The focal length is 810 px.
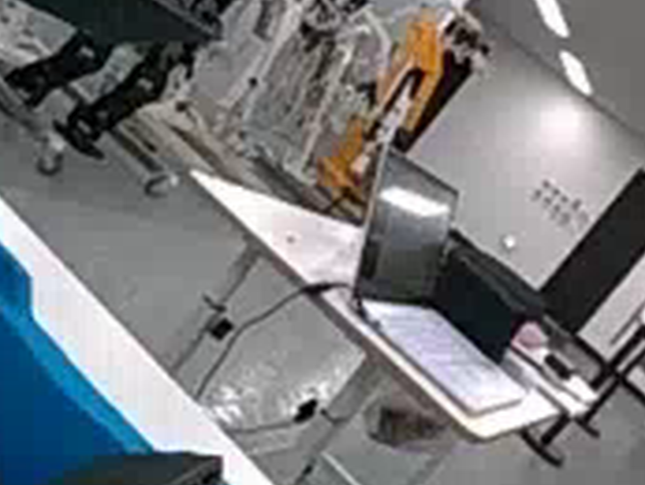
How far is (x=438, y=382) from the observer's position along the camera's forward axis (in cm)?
112.0

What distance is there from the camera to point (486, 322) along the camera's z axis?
1443mm

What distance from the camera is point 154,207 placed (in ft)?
11.606

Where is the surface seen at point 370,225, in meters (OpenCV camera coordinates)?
(0.074, -0.025, 1.196)

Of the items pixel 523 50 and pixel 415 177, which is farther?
pixel 523 50

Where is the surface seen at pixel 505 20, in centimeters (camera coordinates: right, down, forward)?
(191.9, -235.4, 836.6)

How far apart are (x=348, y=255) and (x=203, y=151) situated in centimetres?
336.8

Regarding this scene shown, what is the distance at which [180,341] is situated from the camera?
1356 millimetres

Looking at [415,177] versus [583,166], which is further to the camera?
[583,166]

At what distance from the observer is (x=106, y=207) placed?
316.9cm

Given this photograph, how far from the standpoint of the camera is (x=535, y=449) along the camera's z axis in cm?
442.5

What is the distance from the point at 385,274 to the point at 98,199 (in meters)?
2.097

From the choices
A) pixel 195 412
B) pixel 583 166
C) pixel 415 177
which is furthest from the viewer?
pixel 583 166

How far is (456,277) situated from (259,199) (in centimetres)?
37.3

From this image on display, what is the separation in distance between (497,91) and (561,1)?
83.68 inches

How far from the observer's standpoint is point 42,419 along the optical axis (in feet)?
0.956

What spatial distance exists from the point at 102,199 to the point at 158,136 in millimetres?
1265

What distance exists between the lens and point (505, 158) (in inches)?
343.05

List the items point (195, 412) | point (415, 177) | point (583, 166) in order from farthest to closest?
1. point (583, 166)
2. point (415, 177)
3. point (195, 412)

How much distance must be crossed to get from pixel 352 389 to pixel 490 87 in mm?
7979

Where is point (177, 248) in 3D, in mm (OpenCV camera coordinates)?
(-531, 21, 3305)

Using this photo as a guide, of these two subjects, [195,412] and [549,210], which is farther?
[549,210]

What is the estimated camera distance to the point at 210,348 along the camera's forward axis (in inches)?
107.29
